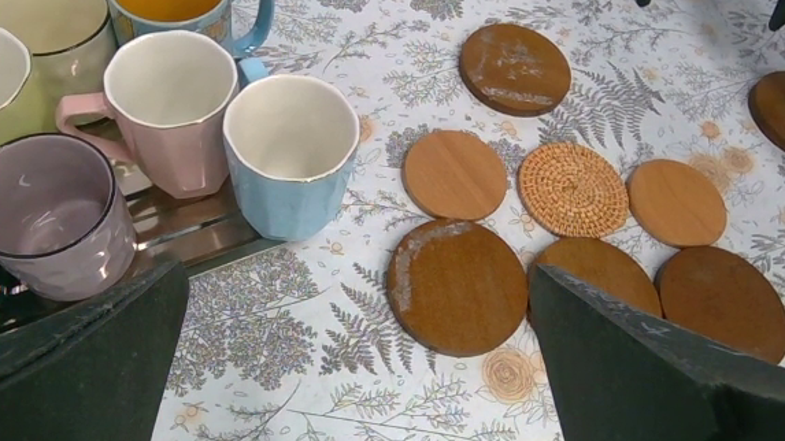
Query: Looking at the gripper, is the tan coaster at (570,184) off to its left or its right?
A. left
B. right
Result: B. right
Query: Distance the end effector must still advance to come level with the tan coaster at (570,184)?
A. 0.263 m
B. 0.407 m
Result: A. 0.263 m
